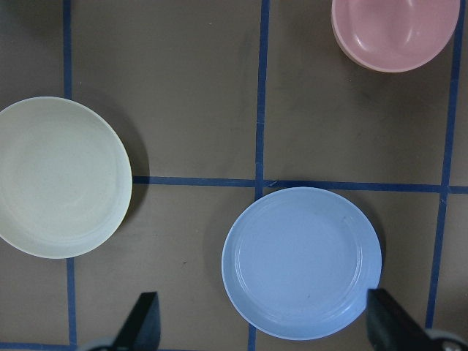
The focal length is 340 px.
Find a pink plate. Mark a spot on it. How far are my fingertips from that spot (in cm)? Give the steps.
Where the fingertips would meet: pixel (260, 297), depth ≈ 16.0 cm
Pink plate: pixel (387, 36), depth ≈ 40.7 cm
Ahead = object depth − fingertip depth = 40.7 − 16.0 = 24.7 cm
Right of the fingertips ≈ 17.1 cm
Down from the fingertips ≈ -22.5 cm
Total distance = √(ahead² + right² + down²) = √(24.7² + 17.1² + (-22.5)²) = 37.5 cm
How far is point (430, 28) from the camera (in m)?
0.383
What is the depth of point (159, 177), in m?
0.442
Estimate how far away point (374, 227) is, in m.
0.445
